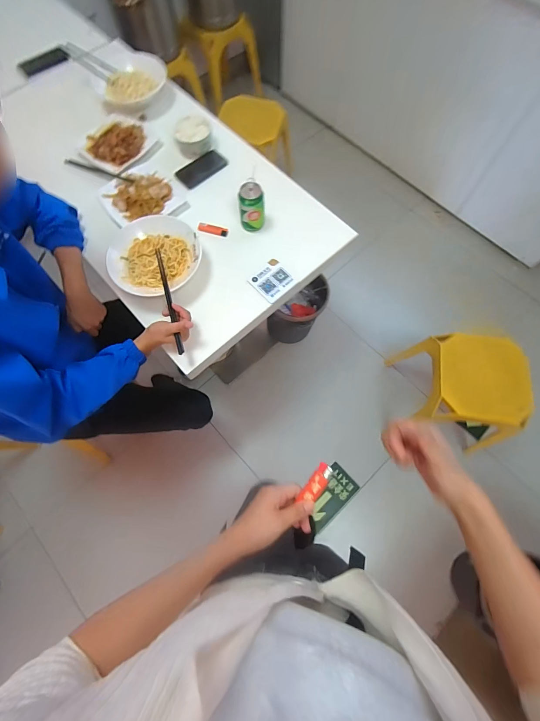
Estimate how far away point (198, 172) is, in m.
0.966
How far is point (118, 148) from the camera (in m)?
0.978
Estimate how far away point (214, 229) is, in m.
0.884
